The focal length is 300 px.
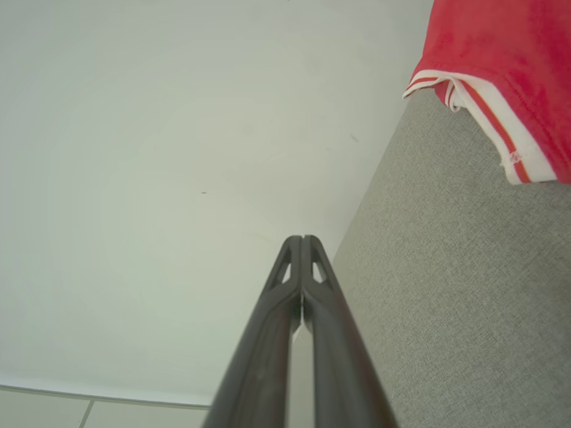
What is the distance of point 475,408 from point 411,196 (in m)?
0.168

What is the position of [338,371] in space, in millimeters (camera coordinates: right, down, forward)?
(11, 31, 59)

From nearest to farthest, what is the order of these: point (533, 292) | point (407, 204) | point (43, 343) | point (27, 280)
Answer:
point (533, 292)
point (407, 204)
point (27, 280)
point (43, 343)

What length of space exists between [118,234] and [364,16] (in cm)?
60.4

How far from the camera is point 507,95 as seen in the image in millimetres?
120

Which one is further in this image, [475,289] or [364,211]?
[364,211]

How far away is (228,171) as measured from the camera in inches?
22.07

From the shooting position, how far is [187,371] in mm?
927

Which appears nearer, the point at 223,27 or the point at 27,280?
the point at 223,27

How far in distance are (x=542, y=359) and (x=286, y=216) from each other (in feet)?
1.664

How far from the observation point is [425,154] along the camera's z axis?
10.26 inches

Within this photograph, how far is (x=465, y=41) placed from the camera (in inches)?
6.23

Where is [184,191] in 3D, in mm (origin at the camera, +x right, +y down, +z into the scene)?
(-190, -41, 587)

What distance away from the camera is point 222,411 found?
2.05 inches

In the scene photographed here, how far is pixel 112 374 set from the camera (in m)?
0.968

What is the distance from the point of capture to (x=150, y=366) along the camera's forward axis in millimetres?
920

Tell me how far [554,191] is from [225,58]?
44.5cm

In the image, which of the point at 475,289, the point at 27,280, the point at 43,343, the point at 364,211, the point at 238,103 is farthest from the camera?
the point at 43,343

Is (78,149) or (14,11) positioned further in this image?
(78,149)

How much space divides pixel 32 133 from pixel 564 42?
67.2 cm

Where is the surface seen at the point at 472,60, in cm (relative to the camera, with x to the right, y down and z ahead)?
(10.0, -8.3, 15.1)

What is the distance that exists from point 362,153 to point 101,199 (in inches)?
19.51

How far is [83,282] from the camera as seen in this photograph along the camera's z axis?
727 millimetres
